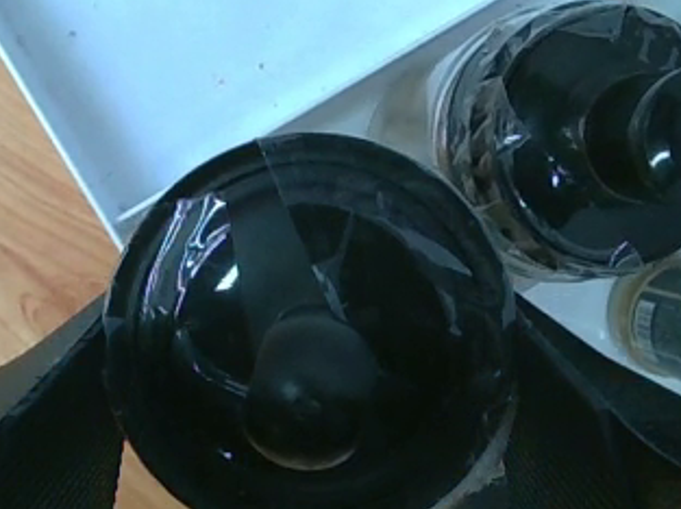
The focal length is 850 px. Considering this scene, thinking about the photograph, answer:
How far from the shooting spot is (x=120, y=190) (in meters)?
0.263

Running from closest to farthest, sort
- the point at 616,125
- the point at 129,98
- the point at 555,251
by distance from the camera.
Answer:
the point at 616,125, the point at 555,251, the point at 129,98

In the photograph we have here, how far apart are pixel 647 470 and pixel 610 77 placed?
8.7cm

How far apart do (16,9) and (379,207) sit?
18.4cm

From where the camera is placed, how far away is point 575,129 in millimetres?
149

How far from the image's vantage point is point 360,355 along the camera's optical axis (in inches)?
4.21

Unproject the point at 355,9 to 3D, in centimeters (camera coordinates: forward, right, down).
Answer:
(26.9, 0.5, -8.0)

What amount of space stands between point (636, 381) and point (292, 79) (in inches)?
7.33

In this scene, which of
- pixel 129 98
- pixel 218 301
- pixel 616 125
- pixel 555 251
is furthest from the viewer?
pixel 129 98

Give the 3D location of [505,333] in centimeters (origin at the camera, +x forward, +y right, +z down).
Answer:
(12.4, 2.4, 1.1)

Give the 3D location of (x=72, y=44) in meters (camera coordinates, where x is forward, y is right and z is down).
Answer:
(0.258, -0.084, -0.066)

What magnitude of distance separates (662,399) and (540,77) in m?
0.079

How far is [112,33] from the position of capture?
0.850ft

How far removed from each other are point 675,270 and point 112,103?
0.186 m

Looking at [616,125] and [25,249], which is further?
[25,249]

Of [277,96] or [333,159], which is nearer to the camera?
[333,159]

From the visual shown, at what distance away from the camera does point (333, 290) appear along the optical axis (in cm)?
11.7

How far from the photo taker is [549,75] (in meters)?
0.157

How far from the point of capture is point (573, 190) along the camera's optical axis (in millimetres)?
154

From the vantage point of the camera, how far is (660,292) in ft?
0.867

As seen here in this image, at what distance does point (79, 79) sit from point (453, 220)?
0.175 meters

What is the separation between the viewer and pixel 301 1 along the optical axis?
0.267 metres

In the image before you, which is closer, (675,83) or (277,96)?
(675,83)
